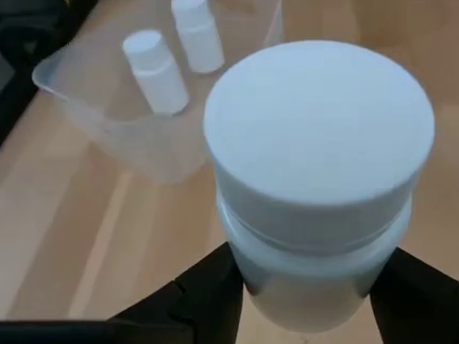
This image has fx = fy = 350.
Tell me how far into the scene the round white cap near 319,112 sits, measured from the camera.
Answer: ~0.057 meters
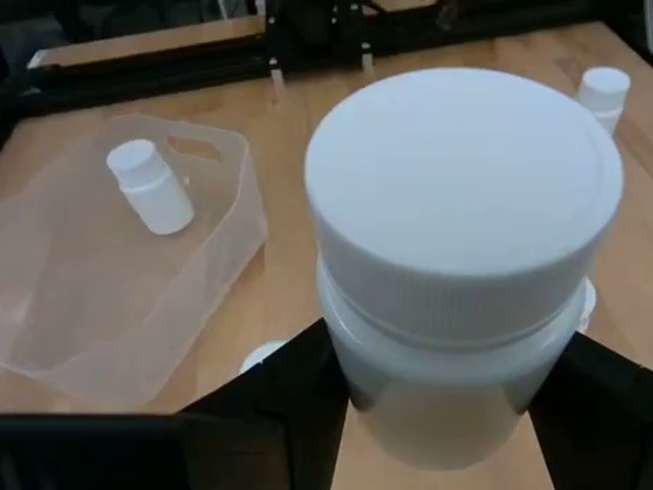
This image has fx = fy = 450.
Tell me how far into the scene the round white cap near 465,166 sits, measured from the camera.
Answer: ~0.054 meters
